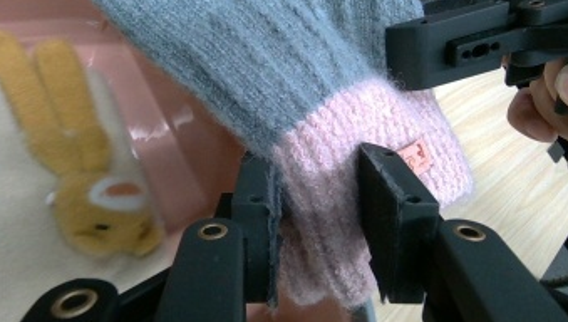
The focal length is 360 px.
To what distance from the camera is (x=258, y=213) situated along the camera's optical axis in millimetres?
78

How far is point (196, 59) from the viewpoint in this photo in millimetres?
107

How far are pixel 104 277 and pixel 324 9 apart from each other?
5.50 inches

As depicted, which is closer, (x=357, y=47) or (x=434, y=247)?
(x=434, y=247)

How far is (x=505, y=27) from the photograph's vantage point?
120 millimetres

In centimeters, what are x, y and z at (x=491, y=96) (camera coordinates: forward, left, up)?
(49.9, -29.0, 9.0)

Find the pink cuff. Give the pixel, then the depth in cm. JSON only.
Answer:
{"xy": [351, 141], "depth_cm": 11.8}

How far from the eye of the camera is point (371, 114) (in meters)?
0.12

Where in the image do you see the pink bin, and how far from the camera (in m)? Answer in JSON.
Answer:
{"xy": [175, 136], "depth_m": 0.242}

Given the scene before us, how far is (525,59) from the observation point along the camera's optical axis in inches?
4.80

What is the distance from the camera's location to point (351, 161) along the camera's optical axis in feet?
0.38

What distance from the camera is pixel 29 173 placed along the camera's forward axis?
16.1cm

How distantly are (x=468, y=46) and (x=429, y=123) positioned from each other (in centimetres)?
3.0

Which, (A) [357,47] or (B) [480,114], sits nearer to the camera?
(A) [357,47]

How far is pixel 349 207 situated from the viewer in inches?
4.59

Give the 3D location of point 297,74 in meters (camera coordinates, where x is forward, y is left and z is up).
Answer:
(0.114, -0.004, 0.027)

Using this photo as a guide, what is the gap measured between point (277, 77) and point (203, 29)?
0.03m

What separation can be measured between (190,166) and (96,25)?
116 mm

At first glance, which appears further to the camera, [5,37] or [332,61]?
[5,37]
